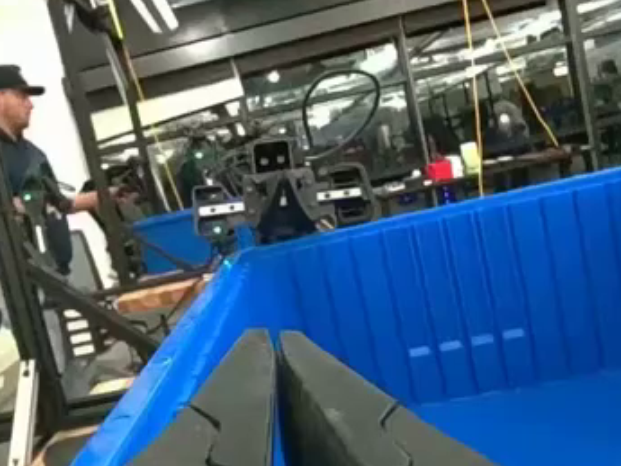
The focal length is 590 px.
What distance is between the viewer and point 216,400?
7.4 cm

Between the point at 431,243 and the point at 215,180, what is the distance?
23.4 centimetres

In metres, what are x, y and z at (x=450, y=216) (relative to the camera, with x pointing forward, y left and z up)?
(0.610, -0.137, 0.016)

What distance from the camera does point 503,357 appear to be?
62.1 centimetres

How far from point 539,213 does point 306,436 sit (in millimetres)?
577

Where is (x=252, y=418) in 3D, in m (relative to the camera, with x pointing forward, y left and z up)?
(0.069, 0.007, -0.022)

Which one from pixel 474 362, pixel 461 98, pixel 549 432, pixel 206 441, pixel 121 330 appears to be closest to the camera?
pixel 206 441

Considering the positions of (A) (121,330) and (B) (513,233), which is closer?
(B) (513,233)

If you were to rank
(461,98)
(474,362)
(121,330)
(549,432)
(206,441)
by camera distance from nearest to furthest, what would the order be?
(206,441) → (549,432) → (474,362) → (121,330) → (461,98)

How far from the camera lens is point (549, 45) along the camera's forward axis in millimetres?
5243

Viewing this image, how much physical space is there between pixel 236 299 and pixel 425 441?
345 mm

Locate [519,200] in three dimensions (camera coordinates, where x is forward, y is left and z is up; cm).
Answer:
(61.4, -20.4, 3.2)

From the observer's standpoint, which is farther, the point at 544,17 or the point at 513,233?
the point at 544,17

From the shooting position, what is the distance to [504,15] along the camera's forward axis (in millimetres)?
5168

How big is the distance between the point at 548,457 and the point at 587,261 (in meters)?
0.221

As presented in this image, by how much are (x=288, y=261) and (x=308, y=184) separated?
8.1cm

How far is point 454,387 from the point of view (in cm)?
61.8

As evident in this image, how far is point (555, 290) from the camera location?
0.621 meters

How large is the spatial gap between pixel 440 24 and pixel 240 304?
512.5cm

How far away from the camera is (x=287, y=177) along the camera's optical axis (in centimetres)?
56.6

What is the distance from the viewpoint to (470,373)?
2.031 feet

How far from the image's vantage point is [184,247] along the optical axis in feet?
8.477

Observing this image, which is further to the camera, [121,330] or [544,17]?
[544,17]
